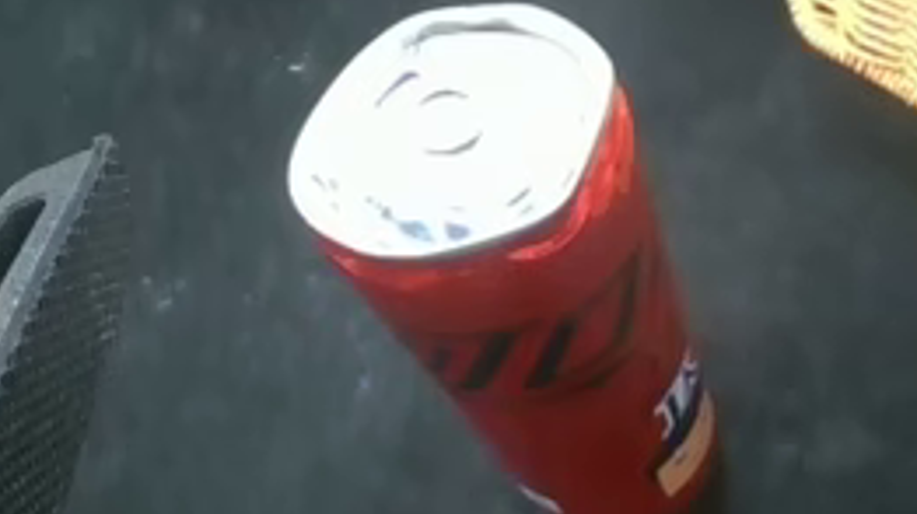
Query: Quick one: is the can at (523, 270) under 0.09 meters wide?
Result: Yep
